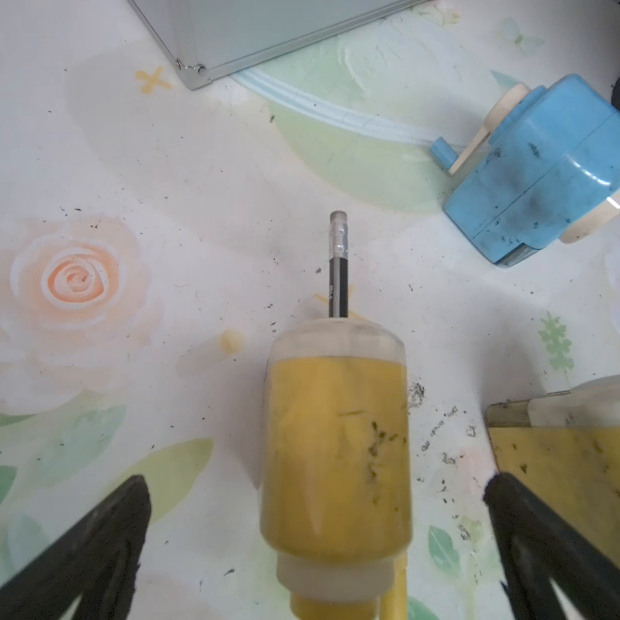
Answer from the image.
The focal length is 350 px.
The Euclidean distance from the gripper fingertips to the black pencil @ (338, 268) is 74mm.
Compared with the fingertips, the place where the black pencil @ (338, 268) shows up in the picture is higher.
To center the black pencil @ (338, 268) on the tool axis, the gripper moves 6mm right and 37mm up.
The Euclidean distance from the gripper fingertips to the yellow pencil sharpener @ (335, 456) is 11mm.
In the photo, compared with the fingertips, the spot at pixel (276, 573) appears lower.
